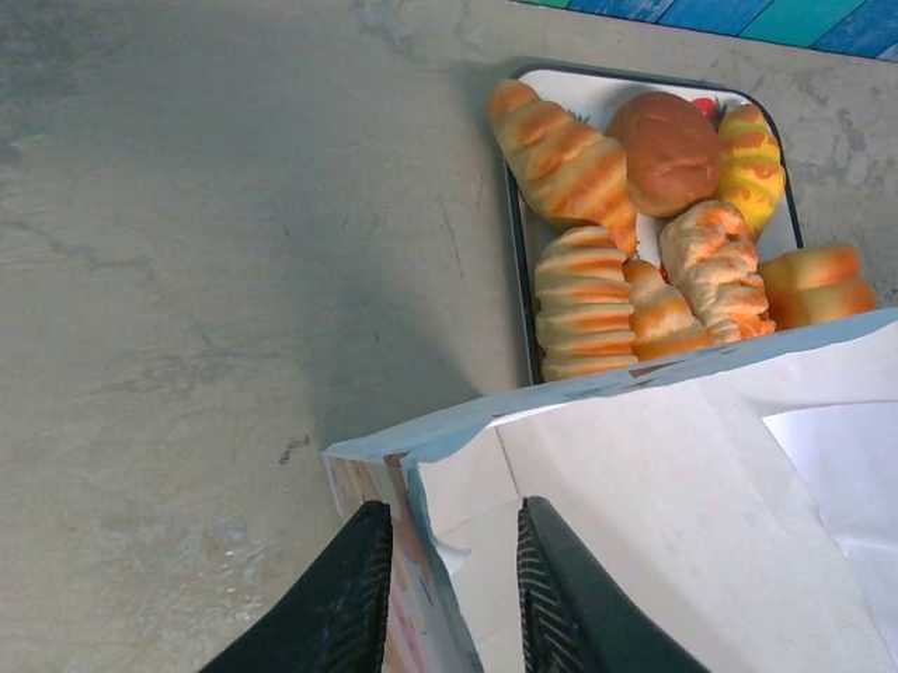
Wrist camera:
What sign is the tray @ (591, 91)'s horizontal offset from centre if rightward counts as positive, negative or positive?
positive
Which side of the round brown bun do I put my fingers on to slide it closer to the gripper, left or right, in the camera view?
right
